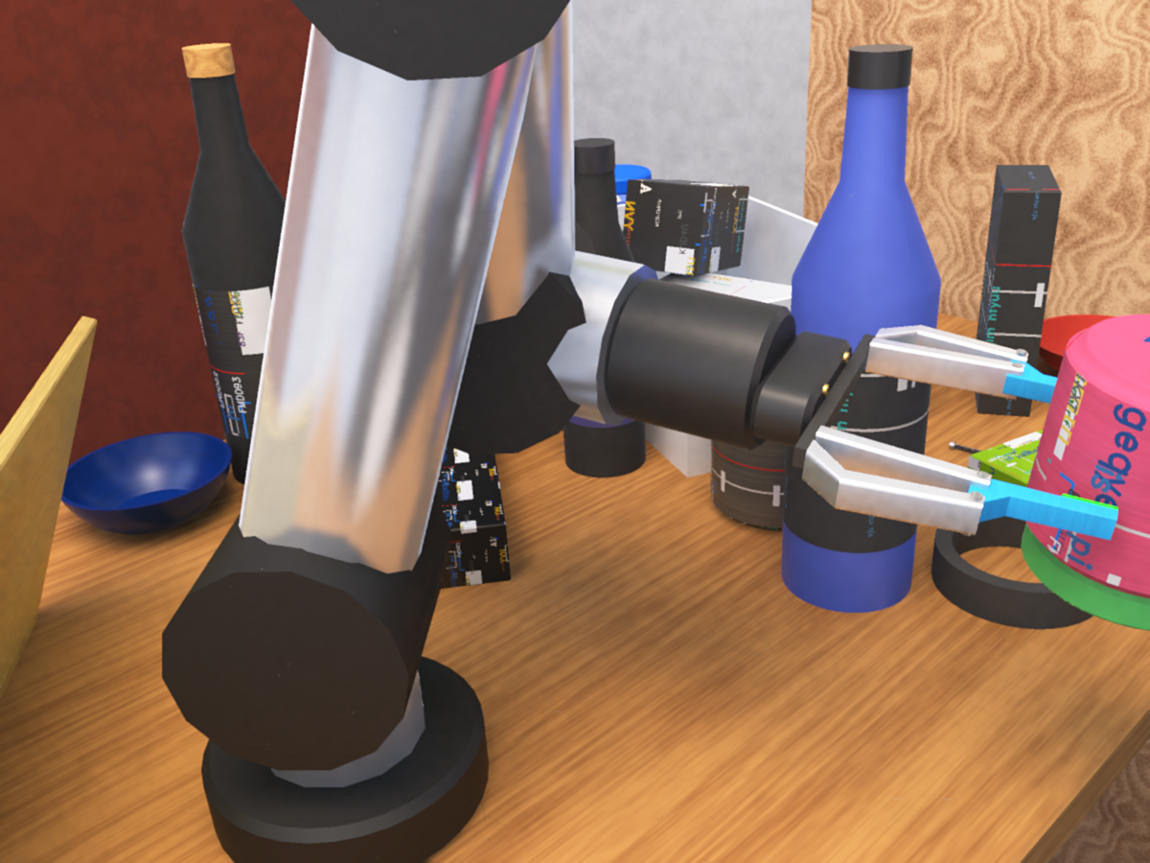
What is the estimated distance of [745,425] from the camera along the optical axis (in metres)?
0.455

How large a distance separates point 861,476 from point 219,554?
248mm

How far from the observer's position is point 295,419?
0.396 meters

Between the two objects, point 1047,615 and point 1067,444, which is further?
point 1047,615

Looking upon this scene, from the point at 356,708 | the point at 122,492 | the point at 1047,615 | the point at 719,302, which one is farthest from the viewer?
the point at 122,492

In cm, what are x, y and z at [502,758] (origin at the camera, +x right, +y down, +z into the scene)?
(-3.5, 15.9, 52.9)

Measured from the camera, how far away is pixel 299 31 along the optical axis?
3.924 feet

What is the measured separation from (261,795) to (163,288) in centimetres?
83.1

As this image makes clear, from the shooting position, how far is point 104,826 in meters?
0.503

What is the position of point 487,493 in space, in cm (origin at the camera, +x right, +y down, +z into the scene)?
(-5.5, 3.9, 68.6)

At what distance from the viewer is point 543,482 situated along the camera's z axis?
30.72 inches

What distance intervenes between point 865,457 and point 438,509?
197 mm

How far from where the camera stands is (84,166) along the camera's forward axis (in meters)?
1.082

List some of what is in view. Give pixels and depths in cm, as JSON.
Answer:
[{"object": "box", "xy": [685, 224], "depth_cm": 87.4}]

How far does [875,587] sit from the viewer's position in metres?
0.614

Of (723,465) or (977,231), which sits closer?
(723,465)

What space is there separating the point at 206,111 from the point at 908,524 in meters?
0.503

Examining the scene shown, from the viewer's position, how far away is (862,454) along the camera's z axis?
0.414 m
